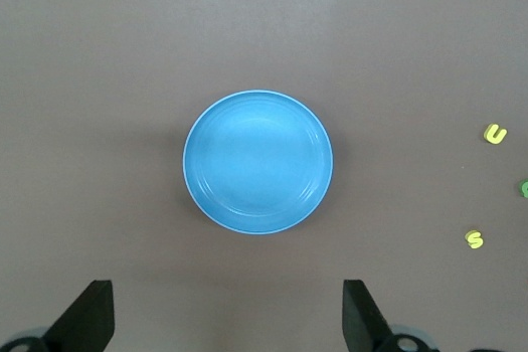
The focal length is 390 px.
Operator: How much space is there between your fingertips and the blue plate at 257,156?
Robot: It measures 369 mm.
